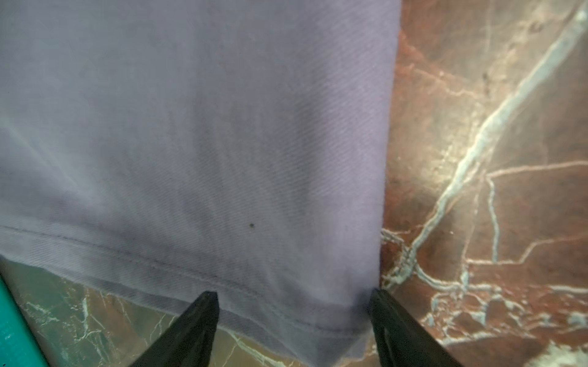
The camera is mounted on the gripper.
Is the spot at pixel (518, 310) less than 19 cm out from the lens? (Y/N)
Y
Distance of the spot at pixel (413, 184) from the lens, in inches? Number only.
3.2
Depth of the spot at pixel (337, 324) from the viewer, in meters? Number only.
0.096
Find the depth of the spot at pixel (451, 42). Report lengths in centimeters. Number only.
6.5
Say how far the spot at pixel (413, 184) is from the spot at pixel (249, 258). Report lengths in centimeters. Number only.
8.5
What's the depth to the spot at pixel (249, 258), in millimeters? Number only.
109
